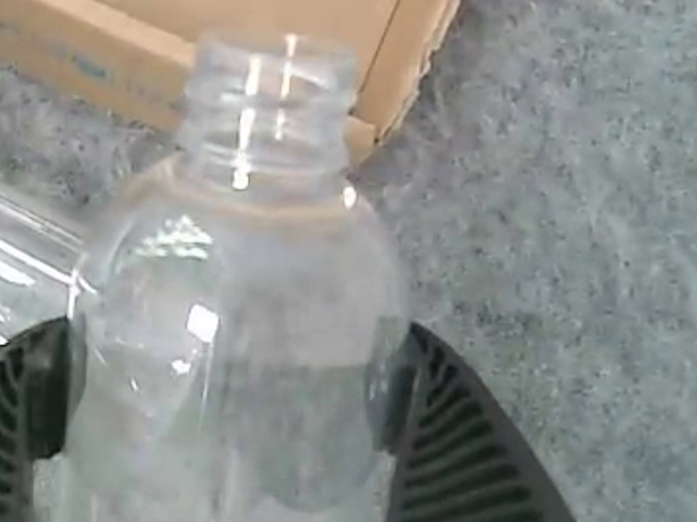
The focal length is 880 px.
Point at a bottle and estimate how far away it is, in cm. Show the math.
Position in the image: (239, 316)
Edges: (77, 347), (392, 377)
Size in the image = √((392 − 77)² + (377 − 347)²) = 316 px
Actual size ≈ 4.7 cm
Distance = focal length × actual size ÷ size in the image = 880 × 4.7 ÷ 316 = 13.1 cm
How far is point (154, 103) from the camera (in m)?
0.218
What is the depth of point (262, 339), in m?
0.125
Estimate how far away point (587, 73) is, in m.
0.263
